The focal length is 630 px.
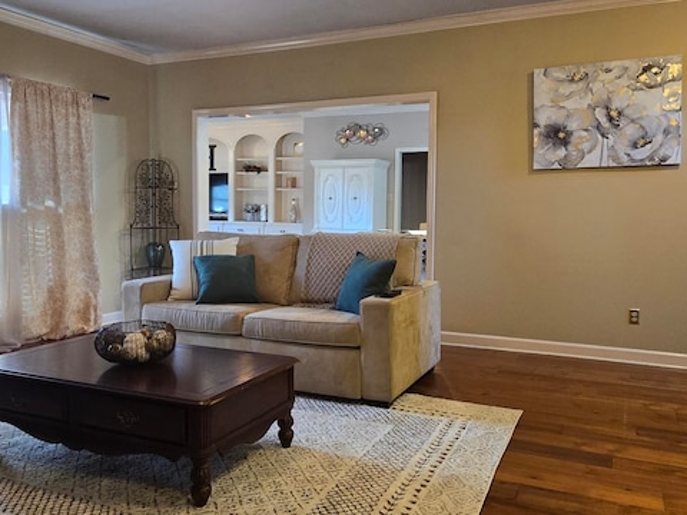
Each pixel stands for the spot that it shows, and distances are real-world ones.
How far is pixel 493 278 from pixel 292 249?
1.65m

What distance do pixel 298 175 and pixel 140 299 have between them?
6112 millimetres

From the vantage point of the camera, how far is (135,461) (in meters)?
2.71

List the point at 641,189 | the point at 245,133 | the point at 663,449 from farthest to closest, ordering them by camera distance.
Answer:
the point at 245,133 → the point at 641,189 → the point at 663,449

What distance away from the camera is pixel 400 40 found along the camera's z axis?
5196 mm

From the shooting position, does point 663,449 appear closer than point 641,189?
Yes

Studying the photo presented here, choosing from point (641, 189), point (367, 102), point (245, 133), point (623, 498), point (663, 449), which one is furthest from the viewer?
point (245, 133)

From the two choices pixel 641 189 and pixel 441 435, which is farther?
pixel 641 189

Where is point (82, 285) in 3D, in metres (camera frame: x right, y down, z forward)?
(-2.25, 0.24, 5.46)

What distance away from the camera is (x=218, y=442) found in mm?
2358

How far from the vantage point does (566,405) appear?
139 inches

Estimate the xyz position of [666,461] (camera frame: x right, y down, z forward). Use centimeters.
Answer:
(141, 89, 277)

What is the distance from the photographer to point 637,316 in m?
4.54

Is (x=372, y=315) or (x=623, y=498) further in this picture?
(x=372, y=315)

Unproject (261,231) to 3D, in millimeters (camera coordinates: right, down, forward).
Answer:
(-1281, -412, 9856)

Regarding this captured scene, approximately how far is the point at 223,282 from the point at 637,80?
3.15m

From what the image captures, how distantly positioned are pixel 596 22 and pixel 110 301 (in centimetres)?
470

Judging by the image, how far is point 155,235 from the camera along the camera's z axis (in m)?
6.31

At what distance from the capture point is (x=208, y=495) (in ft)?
7.58

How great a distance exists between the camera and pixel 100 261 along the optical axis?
577 centimetres

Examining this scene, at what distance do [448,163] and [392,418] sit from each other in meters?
2.48

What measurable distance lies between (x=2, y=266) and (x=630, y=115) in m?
4.73

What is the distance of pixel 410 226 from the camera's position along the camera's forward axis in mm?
9573
